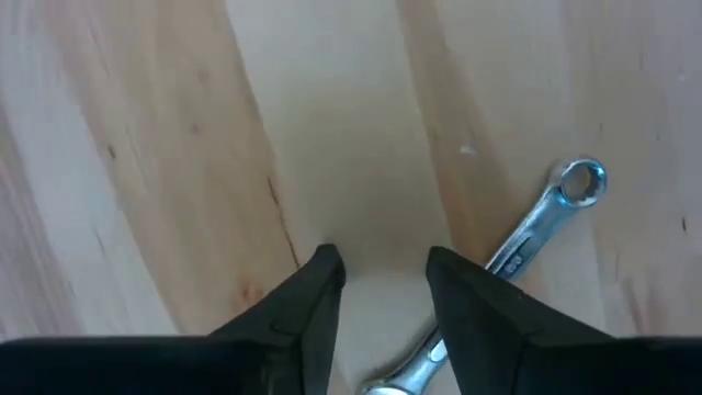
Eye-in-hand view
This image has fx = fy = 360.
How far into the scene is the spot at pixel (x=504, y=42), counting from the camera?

3.6 inches

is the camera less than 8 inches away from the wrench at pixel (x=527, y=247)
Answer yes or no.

Yes

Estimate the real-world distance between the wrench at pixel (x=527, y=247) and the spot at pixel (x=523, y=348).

2.1 inches

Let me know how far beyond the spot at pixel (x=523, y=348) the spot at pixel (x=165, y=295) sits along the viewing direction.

1.4 inches

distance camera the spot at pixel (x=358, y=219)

3.8 inches

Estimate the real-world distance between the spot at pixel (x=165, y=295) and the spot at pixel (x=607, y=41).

5.4 inches

